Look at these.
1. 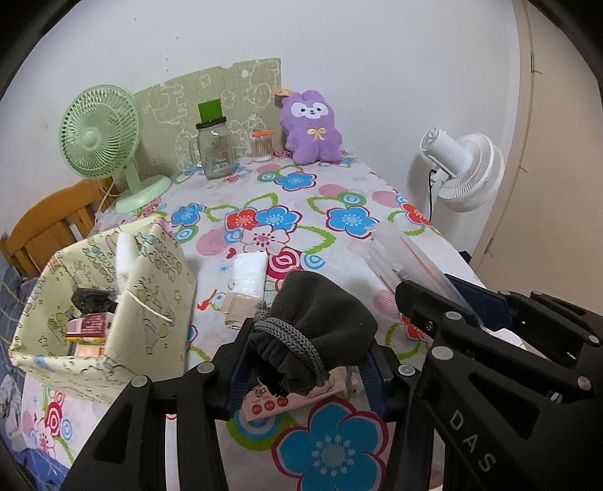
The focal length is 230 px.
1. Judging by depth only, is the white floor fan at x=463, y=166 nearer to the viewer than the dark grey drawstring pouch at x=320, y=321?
no
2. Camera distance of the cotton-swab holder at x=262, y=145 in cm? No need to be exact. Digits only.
52
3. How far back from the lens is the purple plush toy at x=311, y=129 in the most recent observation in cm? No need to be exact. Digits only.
48
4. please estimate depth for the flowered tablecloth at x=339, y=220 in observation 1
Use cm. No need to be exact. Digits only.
33
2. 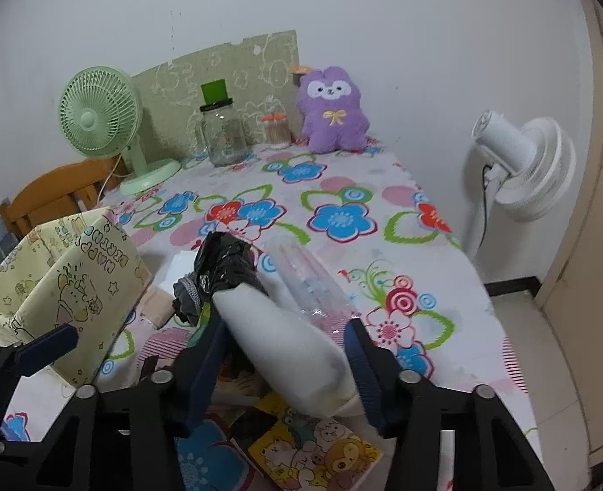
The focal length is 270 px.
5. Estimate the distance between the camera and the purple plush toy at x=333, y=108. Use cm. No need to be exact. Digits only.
49
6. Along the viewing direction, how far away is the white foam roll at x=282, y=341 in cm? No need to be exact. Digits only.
11
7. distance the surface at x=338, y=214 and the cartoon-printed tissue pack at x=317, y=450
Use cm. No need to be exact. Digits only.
26
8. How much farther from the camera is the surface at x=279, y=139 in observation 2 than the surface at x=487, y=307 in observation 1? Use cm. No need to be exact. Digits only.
49
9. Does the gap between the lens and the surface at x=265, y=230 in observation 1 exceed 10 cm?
yes
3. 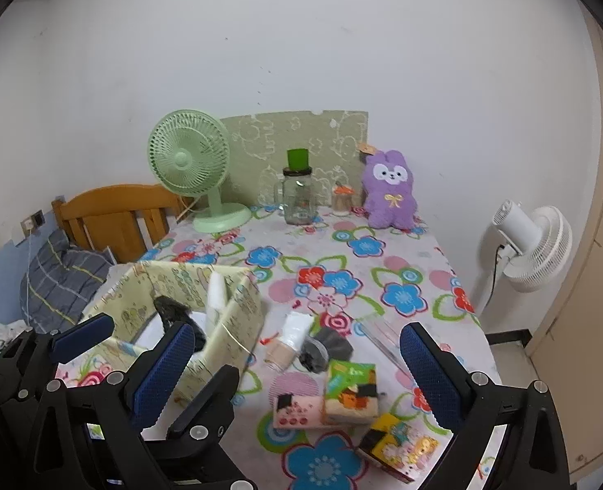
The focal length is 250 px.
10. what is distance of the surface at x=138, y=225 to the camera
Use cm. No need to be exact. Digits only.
88
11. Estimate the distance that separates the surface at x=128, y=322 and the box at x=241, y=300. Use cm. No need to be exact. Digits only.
20
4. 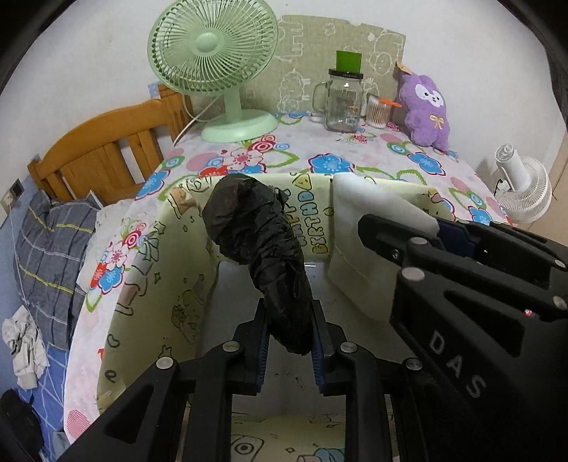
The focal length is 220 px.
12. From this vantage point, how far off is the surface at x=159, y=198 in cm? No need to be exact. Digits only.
29
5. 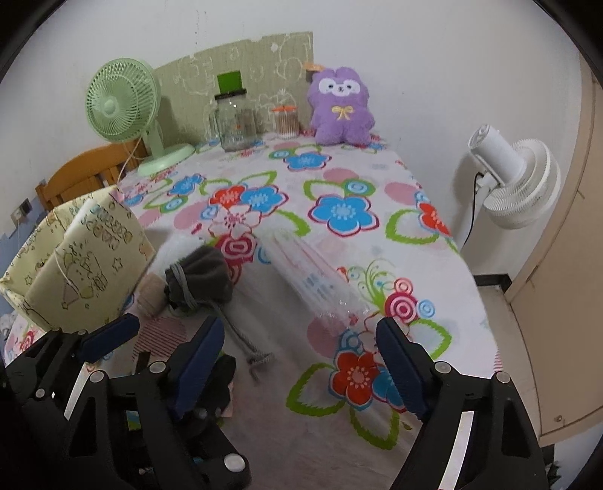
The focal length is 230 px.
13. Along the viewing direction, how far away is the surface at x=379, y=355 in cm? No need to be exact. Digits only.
14
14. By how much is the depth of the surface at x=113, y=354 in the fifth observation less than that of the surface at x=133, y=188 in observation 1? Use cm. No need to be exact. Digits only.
30
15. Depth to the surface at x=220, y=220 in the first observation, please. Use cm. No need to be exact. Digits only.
34
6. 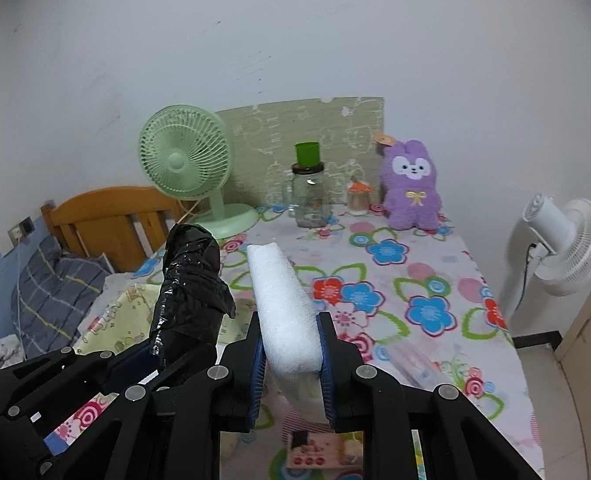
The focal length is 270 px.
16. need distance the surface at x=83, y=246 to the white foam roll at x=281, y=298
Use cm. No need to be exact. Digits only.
135
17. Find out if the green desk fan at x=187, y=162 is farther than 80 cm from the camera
no
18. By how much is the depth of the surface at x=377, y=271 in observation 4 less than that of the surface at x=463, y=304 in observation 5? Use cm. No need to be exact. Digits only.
3
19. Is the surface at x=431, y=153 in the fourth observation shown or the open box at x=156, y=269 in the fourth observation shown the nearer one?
open box at x=156, y=269 in the fourth observation shown
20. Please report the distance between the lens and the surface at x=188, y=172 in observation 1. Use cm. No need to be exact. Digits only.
56
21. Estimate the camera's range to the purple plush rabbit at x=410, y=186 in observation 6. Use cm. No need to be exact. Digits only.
55
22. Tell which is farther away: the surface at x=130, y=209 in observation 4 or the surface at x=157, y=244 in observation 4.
surface at x=130, y=209 in observation 4
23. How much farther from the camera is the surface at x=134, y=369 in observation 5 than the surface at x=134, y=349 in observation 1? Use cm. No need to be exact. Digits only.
3
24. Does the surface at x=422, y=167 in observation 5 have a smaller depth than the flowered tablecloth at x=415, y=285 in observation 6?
no
